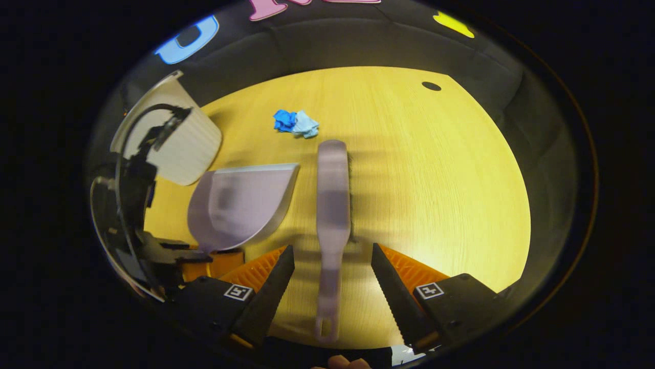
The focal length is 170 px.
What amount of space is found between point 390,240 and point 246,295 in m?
0.165

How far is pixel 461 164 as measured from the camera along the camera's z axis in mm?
193

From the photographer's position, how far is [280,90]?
1.149 ft

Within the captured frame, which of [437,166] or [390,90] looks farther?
[390,90]

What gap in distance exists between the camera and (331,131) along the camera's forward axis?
0.252 meters

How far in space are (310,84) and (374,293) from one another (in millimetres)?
500

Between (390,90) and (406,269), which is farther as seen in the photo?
(390,90)

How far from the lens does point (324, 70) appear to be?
0.370 meters

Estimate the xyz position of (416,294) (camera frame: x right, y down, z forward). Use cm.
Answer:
(5.0, 6.8, 6.4)

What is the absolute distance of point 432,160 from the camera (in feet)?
0.674

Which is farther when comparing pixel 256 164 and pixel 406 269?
pixel 256 164

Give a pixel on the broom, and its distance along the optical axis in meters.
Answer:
(332, 205), 0.158 meters

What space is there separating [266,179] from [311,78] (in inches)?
14.24

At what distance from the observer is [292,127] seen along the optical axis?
253mm

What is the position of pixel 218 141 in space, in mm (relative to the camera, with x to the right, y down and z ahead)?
(-229, -112, 269)

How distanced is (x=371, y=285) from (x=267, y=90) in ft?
1.792

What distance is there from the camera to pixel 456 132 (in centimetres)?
21.7

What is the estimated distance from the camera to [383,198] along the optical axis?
7.78 inches
